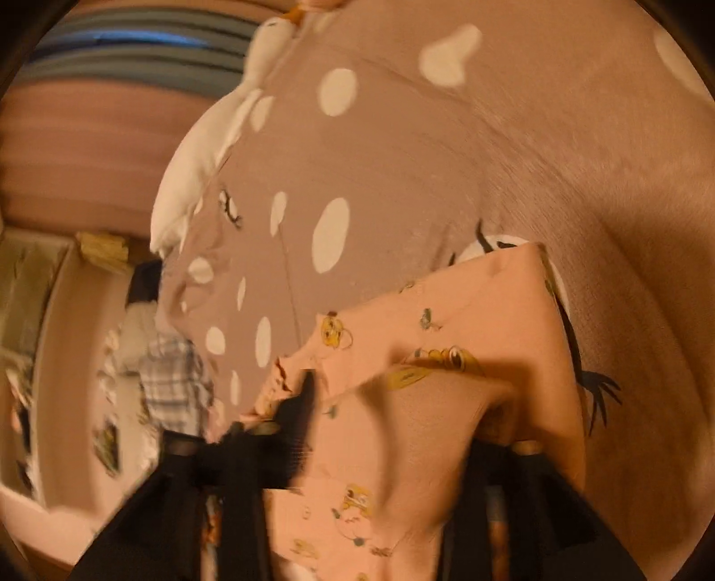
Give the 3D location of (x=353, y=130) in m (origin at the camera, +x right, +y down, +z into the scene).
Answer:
(-0.004, -0.176, 0.233)

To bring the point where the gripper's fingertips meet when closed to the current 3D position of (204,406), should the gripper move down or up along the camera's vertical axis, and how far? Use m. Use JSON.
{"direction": "down", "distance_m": 0.235}

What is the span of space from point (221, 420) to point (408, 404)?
63.8 centimetres

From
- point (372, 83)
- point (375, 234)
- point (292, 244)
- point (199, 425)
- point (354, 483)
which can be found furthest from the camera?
point (199, 425)

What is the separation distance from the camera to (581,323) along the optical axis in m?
0.075

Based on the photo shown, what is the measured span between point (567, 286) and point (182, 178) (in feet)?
2.522

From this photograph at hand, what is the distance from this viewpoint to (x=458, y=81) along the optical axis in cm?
12.5

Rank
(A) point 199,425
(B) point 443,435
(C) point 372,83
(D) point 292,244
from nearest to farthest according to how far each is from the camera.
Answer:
(B) point 443,435 < (C) point 372,83 < (D) point 292,244 < (A) point 199,425

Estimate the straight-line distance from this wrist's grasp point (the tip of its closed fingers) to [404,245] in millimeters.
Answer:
84

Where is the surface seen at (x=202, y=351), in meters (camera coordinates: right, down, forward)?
(-0.409, 0.117, 0.645)

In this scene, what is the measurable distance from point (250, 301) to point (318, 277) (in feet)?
0.828

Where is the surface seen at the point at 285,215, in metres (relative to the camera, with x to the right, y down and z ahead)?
(-0.098, -0.126, 0.355)

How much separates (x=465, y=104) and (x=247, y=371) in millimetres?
446

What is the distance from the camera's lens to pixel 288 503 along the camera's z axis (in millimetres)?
217

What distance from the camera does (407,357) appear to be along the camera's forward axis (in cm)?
12.9

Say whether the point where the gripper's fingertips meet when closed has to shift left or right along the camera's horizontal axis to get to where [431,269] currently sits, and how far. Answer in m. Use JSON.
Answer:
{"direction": "right", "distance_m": 0.037}

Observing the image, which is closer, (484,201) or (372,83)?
(484,201)

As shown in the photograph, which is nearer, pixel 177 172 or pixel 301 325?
pixel 301 325

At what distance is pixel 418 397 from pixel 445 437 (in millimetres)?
19

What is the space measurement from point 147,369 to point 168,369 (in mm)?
126

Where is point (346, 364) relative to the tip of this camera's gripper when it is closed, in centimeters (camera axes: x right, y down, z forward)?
(-0.7, -0.1, 4.1)

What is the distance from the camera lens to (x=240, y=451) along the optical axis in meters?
0.070

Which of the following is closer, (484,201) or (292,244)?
(484,201)

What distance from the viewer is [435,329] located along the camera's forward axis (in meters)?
0.117

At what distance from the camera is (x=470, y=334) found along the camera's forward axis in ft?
0.329

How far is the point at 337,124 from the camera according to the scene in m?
0.265

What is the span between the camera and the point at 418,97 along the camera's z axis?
6.25 inches
